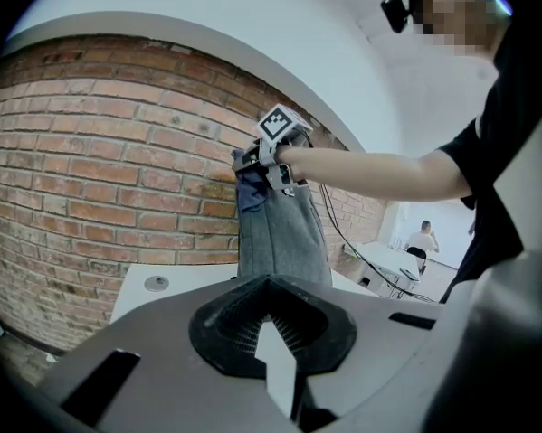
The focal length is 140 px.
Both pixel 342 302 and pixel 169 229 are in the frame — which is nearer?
pixel 342 302

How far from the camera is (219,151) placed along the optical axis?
37.0 centimetres

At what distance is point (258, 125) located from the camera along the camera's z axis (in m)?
0.234

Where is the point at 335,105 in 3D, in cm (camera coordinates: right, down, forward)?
(25.3, -42.6, 40.7)

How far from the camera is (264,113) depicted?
1.344 ft

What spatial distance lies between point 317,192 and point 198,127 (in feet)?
1.929

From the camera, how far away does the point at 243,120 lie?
0.381 metres

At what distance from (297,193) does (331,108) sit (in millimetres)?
356

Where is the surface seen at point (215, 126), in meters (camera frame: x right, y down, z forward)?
(-0.164, -0.270, 0.340)

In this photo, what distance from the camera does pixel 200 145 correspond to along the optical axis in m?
0.334

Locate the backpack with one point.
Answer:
[283,234]

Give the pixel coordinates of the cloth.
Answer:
(249,186)

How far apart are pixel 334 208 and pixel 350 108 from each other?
551 millimetres

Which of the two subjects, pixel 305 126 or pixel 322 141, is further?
pixel 322 141

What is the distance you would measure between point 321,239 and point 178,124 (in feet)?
1.684

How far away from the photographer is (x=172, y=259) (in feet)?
1.190

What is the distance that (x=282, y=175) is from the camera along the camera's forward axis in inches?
10.13

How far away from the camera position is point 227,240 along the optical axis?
457 millimetres

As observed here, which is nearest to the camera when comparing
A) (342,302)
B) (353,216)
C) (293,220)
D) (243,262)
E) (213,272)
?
(342,302)
